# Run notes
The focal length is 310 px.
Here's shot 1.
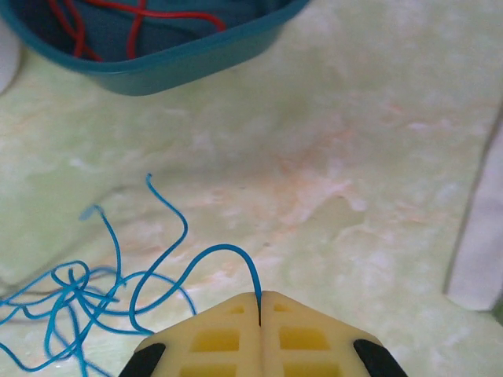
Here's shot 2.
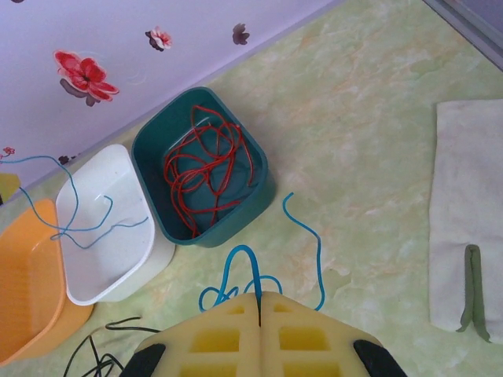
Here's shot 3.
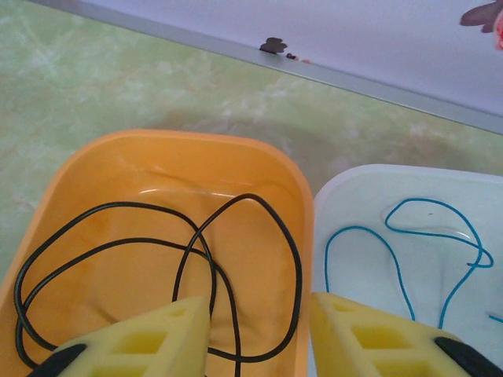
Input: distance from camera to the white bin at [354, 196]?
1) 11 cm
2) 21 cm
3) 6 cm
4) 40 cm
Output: 2) 21 cm
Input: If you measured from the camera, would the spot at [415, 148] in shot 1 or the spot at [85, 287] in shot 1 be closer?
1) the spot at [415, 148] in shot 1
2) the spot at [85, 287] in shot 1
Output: 2) the spot at [85, 287] in shot 1
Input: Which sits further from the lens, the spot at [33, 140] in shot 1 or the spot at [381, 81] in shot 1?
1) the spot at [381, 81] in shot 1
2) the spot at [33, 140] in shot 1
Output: 1) the spot at [381, 81] in shot 1
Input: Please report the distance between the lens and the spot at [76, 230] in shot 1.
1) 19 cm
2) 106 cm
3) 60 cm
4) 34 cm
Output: 1) 19 cm
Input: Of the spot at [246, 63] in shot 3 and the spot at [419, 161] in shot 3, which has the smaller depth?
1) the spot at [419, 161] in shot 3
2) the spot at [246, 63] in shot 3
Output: 1) the spot at [419, 161] in shot 3
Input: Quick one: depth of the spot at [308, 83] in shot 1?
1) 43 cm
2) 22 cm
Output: 2) 22 cm
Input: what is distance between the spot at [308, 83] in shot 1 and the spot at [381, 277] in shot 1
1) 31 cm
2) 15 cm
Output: 2) 15 cm
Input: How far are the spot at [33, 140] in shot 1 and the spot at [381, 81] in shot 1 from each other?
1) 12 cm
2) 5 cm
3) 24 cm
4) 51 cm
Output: 3) 24 cm
